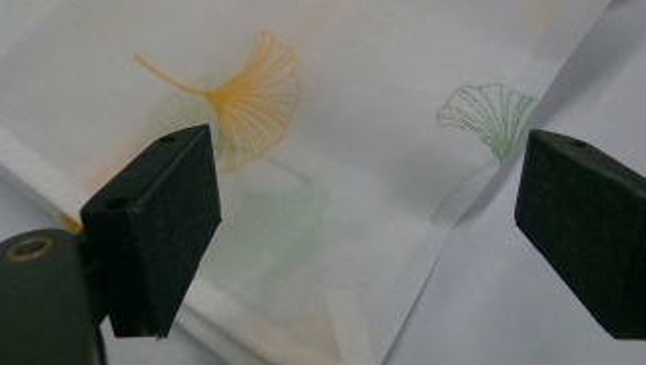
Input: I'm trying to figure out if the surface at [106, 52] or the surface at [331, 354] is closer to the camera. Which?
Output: the surface at [331, 354]
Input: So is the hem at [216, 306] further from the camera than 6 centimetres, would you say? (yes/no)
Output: yes
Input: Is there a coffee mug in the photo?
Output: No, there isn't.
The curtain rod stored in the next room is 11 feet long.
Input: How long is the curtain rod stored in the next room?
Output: 11 feet
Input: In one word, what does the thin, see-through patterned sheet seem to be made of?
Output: Fabric
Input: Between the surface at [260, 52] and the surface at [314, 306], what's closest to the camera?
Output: the surface at [314, 306]
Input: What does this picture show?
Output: A thin, pale, see-through sheet printed with leaf designs lies on a white surface, with dark gripper jaws on either side.
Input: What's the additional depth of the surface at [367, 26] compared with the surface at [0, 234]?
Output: 5.2 centimetres
